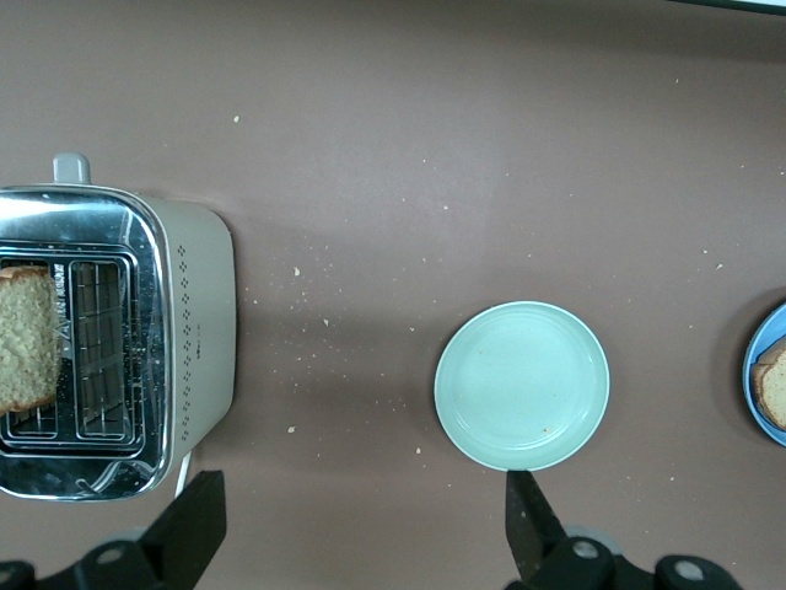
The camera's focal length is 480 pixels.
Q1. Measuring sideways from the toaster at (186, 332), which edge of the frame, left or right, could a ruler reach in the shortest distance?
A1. Left.

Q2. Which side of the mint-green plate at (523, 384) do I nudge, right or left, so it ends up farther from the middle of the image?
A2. Left.

